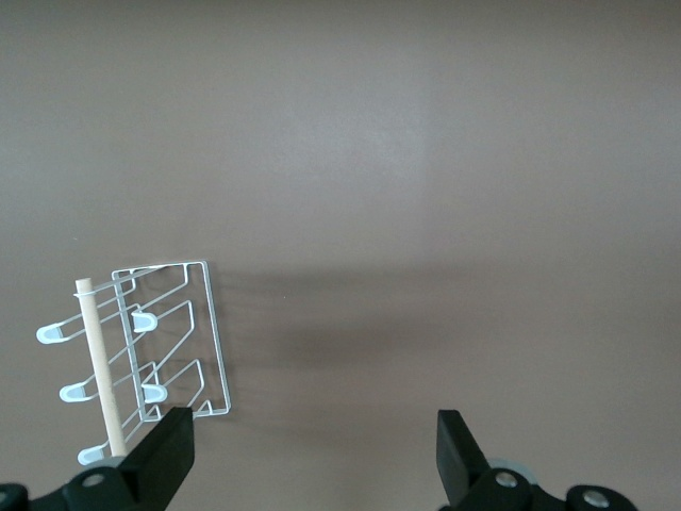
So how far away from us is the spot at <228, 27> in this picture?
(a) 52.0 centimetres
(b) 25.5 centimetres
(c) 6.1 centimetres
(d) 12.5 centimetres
a

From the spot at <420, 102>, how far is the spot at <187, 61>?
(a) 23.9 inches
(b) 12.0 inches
b

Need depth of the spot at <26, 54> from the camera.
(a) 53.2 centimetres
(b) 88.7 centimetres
a

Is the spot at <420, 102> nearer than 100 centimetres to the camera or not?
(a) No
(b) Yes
b

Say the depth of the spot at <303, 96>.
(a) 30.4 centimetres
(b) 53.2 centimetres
b

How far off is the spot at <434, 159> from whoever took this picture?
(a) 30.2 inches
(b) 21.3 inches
b

